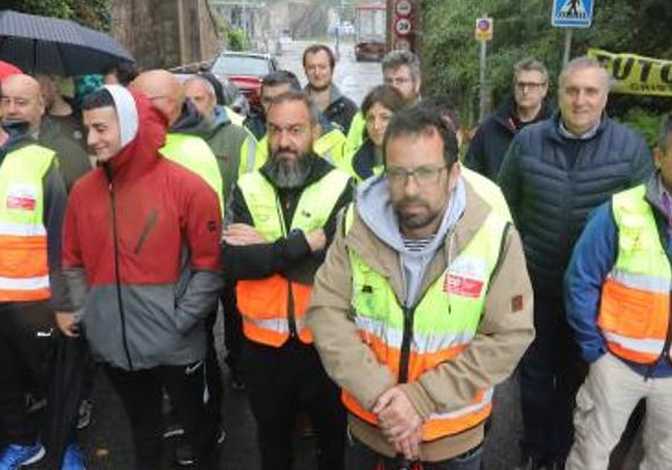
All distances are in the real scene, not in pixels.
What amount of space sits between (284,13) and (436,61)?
203 feet

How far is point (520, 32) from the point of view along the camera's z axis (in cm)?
1518

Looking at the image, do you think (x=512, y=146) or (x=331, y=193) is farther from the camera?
(x=512, y=146)

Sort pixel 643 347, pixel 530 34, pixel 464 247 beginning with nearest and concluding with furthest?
1. pixel 464 247
2. pixel 643 347
3. pixel 530 34

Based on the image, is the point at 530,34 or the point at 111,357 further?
the point at 530,34

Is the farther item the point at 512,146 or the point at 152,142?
the point at 512,146

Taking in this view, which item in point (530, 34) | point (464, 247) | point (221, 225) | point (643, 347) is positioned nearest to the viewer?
point (464, 247)

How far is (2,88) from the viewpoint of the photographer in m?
3.72

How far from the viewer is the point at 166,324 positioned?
116 inches

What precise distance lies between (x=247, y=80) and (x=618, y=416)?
14.7m

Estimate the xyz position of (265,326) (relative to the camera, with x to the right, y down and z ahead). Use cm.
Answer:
(-29, 39, 279)

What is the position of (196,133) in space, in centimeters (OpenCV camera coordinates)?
(-91, -67, 438)

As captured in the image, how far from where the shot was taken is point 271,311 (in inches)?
109

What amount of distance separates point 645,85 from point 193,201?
786 centimetres

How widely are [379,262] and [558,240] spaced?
1.44 m

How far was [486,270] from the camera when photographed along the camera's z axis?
2156 mm

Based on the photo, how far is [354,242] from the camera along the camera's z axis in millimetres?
2238

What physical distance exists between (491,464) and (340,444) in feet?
3.78

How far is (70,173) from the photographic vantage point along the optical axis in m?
4.25

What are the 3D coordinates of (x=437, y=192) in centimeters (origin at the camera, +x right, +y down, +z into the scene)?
(33, -14, 208)

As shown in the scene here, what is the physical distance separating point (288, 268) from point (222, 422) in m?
1.91

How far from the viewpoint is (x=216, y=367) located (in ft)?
11.4

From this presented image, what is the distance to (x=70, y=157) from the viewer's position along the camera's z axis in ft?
14.1
